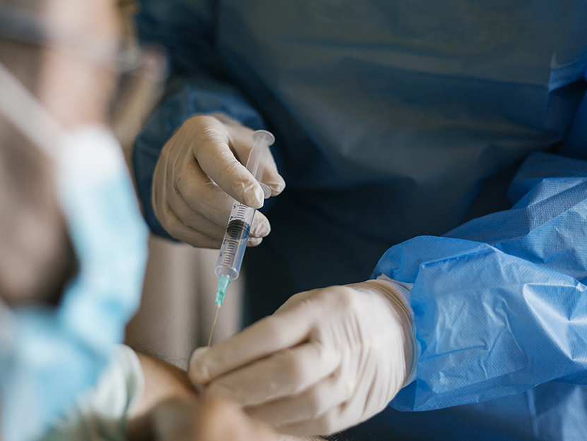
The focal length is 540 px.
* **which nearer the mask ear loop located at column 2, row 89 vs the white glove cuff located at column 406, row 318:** the mask ear loop
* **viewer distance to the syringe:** 41.7cm
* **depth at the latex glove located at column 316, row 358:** 32.5cm
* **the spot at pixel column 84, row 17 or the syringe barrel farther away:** the syringe barrel
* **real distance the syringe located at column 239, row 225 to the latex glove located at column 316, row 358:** 12.9cm
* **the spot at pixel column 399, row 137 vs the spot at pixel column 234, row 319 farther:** the spot at pixel column 234, row 319
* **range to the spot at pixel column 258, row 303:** 57.4cm
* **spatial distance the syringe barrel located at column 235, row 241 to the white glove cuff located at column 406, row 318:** 13.5cm
